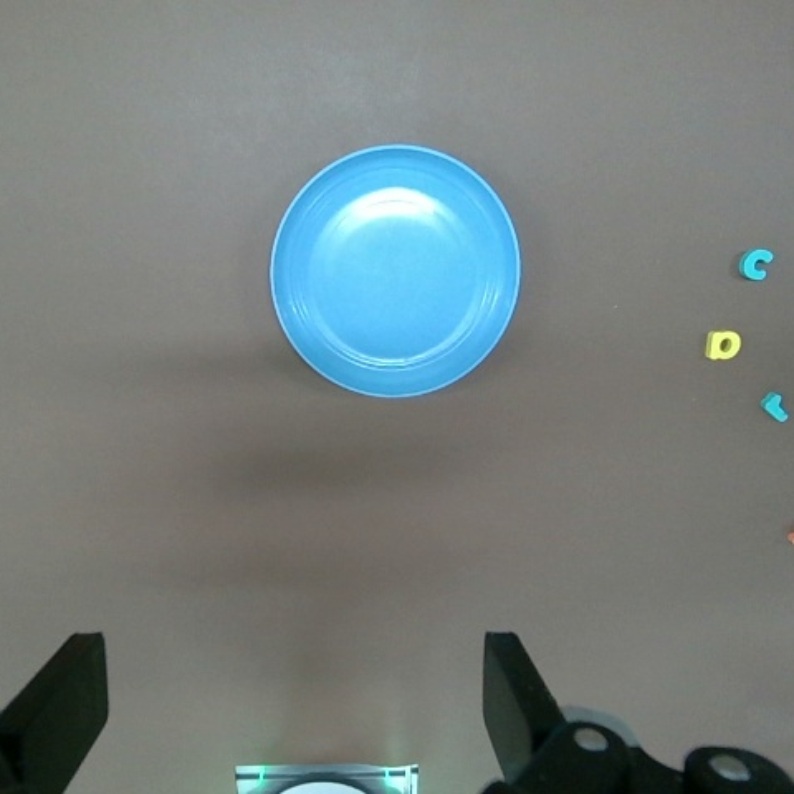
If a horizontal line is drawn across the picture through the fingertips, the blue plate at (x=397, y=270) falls above it.
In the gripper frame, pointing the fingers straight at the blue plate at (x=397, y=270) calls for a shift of 59 mm to the right and 139 mm up.
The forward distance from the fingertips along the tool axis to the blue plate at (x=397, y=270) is 373 mm.
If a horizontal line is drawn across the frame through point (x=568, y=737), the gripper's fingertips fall above it.
